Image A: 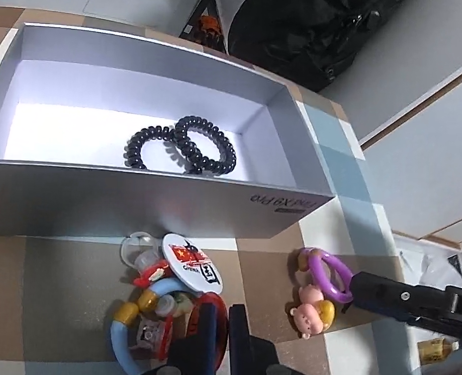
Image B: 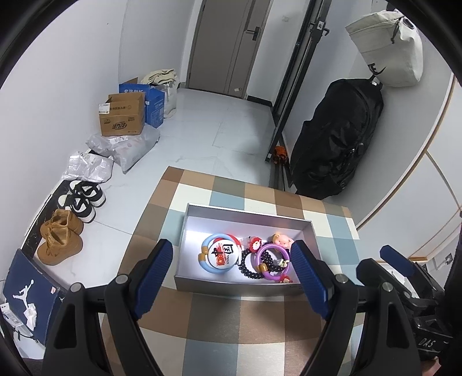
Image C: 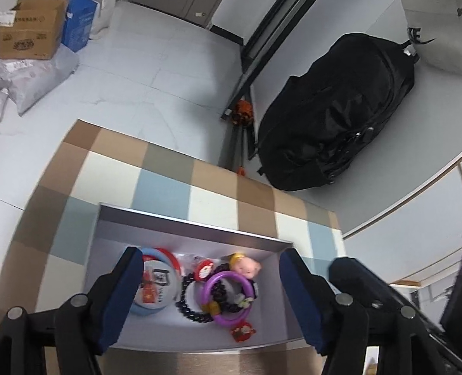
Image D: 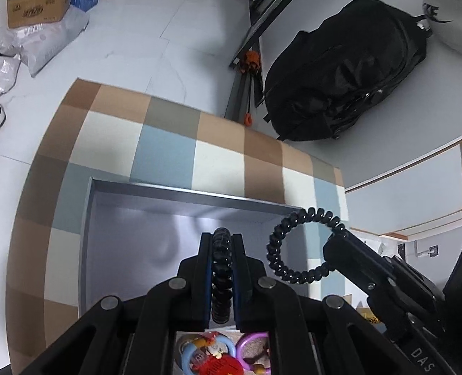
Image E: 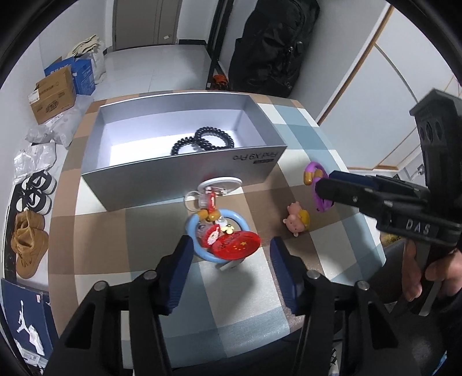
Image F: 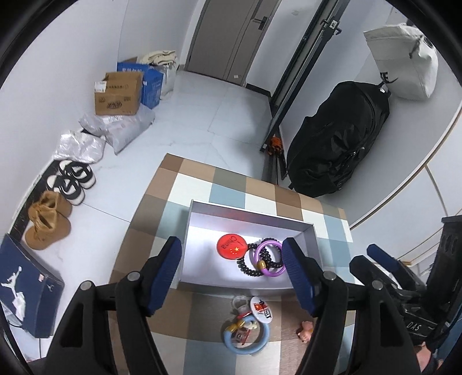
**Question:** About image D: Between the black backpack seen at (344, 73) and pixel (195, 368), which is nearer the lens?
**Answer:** pixel (195, 368)

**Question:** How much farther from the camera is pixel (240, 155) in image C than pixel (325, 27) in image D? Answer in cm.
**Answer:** 64.7 centimeters

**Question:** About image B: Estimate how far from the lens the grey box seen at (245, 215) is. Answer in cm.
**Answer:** 23.5 centimeters

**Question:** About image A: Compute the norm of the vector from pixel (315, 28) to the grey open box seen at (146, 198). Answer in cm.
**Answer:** 46.1 centimeters

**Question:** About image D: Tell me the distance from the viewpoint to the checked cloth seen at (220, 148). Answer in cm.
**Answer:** 25.6 centimeters

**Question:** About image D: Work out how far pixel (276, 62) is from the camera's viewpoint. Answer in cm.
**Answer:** 55.0 centimeters

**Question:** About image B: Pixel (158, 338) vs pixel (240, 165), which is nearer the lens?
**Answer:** pixel (158, 338)

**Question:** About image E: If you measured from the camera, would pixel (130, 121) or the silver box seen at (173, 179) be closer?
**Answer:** the silver box seen at (173, 179)

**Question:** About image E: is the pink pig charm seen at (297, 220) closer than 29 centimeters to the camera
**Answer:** yep

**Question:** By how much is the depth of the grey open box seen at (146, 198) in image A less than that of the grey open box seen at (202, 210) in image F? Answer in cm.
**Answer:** 9.1 centimeters

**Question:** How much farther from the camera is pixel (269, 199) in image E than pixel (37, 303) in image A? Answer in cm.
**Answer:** 8.4 centimeters

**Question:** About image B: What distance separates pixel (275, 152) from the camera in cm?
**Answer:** 120.1 centimeters

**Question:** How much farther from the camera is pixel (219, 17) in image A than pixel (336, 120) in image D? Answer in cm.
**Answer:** 74.3 centimeters

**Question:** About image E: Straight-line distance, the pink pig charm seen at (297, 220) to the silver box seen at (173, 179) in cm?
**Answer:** 12.5 centimeters

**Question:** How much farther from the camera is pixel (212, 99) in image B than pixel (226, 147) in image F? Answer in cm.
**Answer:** 80.5 centimeters

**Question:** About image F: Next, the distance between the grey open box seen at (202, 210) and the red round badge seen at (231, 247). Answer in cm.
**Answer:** 6.7 centimeters

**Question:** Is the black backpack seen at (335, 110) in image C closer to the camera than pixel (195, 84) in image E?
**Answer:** yep

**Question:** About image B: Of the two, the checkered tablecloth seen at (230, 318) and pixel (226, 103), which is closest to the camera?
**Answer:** the checkered tablecloth seen at (230, 318)

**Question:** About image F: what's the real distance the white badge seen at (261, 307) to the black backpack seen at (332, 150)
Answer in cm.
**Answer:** 45.5 centimeters

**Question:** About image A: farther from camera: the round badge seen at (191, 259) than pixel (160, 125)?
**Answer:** nope

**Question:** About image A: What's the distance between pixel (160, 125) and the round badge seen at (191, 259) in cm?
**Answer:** 10.5 centimeters

